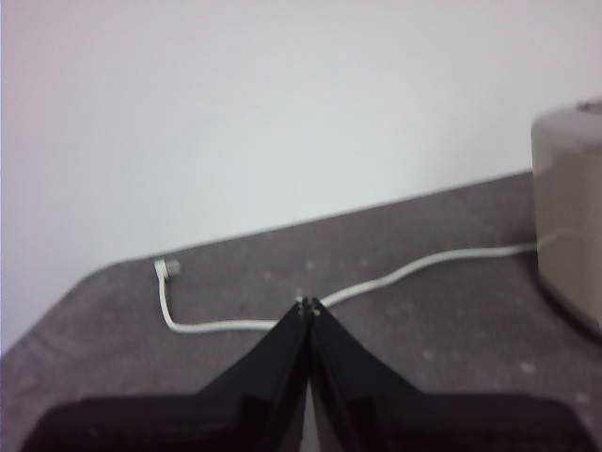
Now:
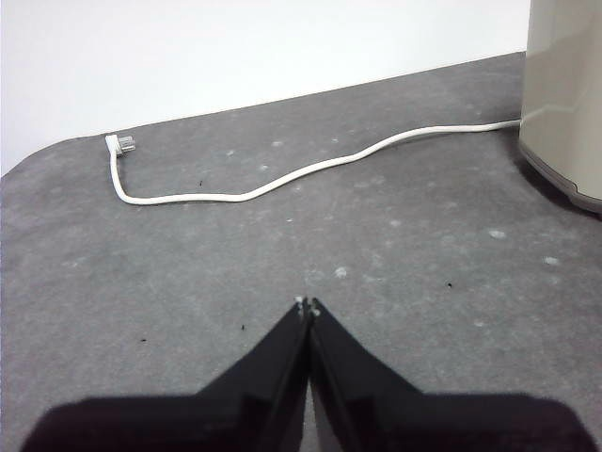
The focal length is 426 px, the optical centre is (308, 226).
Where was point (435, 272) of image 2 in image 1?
hidden
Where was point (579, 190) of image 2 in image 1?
[601, 326]
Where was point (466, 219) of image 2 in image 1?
[496, 352]
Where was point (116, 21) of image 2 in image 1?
[169, 162]
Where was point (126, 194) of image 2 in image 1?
[173, 321]
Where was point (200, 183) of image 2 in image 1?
[241, 308]
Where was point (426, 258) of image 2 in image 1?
hidden
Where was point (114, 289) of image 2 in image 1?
hidden
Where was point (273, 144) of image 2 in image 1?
[306, 266]
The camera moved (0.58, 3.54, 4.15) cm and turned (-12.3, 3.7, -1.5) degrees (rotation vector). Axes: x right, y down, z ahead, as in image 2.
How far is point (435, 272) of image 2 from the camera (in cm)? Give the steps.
In image 1: hidden, so can't triangulate
Depth by eye ~ 30.8 cm
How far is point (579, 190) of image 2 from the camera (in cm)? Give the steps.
In image 1: (601, 326)
Lens distortion: small
With the camera's turn undone = (601, 326) rotated by (12.3, -3.7, 1.5) degrees = (554, 237)
Disparity in y = 237 - 190 = 47 px
Pixels from centre = 237 - 226 = 11 px
Depth = (focal length * move down - pixels from centre * move ahead) / disparity = (426 * 3.54 - 11 * 4.15) / 47 = (1508.04 - 45.65) / 47 = 1462.39 / 47 = 31.1 cm
